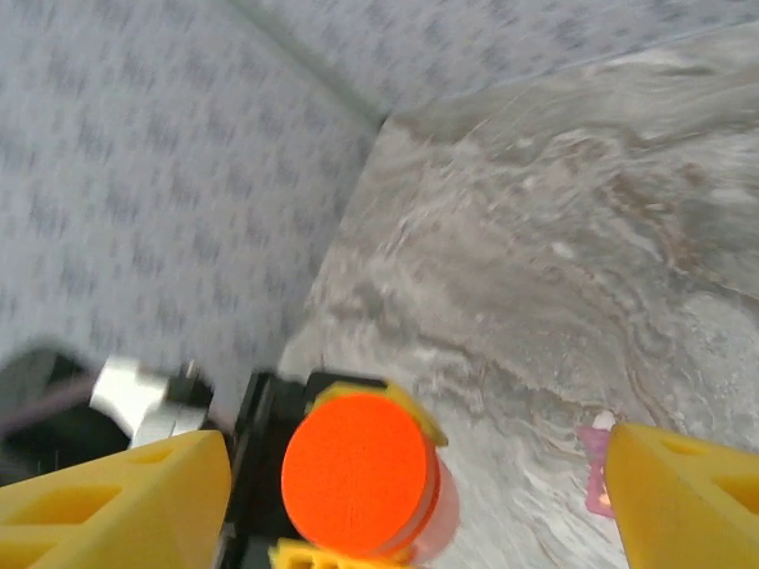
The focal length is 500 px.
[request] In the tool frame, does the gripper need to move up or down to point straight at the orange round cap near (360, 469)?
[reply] down
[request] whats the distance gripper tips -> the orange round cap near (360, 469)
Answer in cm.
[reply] 7.7 centimeters
